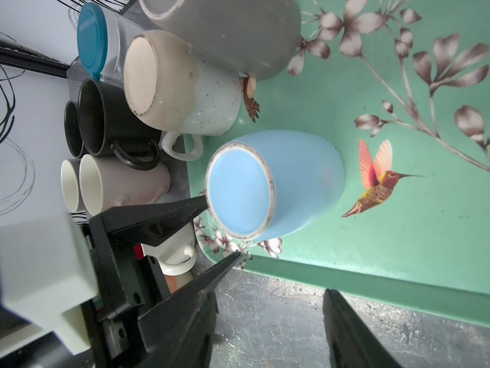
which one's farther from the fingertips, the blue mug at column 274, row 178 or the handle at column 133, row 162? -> handle
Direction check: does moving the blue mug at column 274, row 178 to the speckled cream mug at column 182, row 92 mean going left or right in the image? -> left
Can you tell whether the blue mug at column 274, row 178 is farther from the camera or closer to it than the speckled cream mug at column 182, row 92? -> closer
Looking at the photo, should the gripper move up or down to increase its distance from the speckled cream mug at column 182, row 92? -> down
